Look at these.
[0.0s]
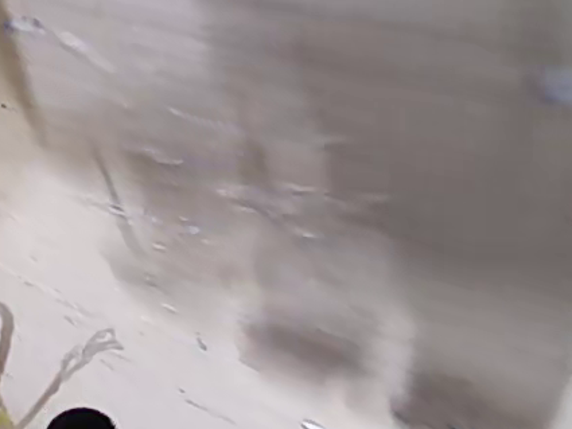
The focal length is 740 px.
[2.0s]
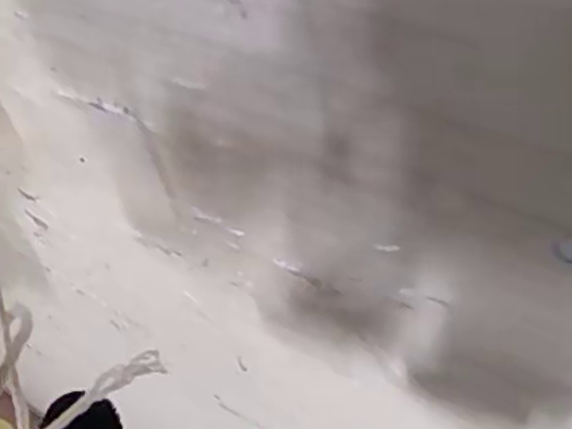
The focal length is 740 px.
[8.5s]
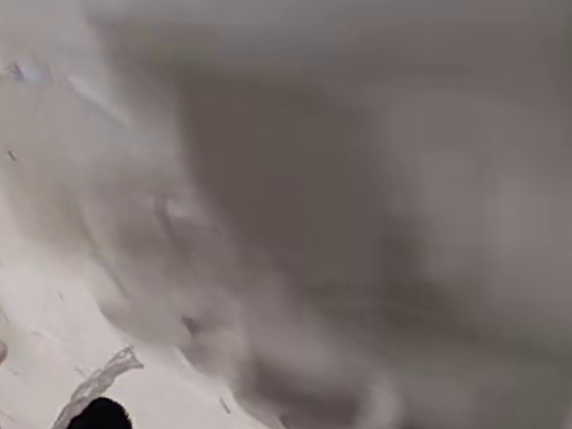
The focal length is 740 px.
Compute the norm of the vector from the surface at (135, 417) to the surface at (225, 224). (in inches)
Around 5.1 inches.
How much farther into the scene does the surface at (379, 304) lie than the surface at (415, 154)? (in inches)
Around 0.9 inches.
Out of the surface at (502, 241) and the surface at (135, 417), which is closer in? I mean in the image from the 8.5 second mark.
The surface at (502, 241).
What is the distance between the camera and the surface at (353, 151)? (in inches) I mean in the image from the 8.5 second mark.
Around 3.8 inches.
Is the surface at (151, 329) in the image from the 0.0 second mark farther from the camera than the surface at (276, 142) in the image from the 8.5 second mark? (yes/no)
Yes.
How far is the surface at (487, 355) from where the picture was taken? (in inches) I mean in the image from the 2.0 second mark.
Around 5.6 inches.
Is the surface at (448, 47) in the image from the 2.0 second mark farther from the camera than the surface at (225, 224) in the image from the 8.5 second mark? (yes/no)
No.
